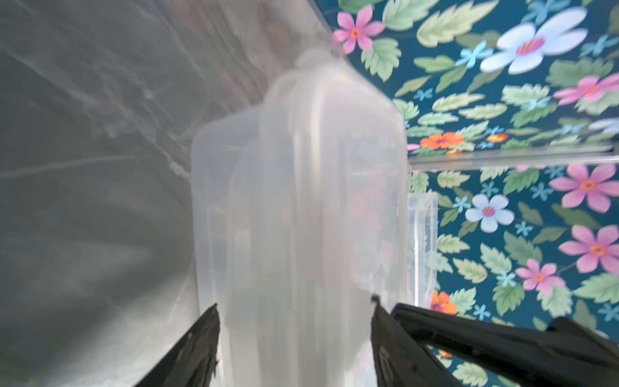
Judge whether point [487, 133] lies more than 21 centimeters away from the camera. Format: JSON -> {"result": true}
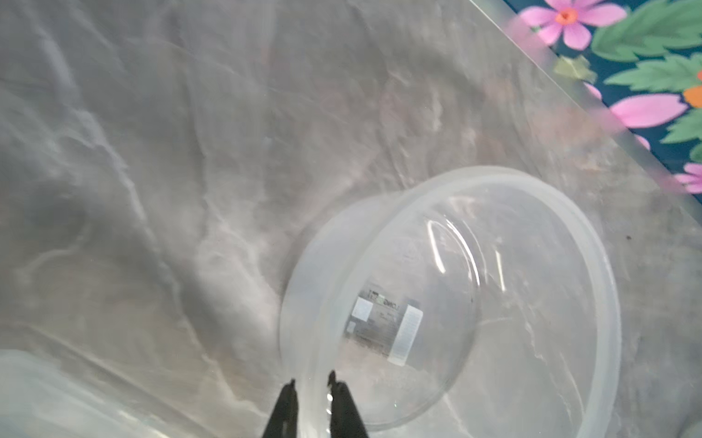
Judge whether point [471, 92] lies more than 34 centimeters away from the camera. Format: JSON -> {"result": false}
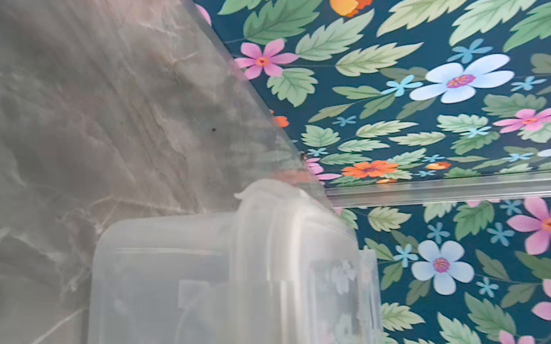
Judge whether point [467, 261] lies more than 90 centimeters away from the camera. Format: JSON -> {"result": false}
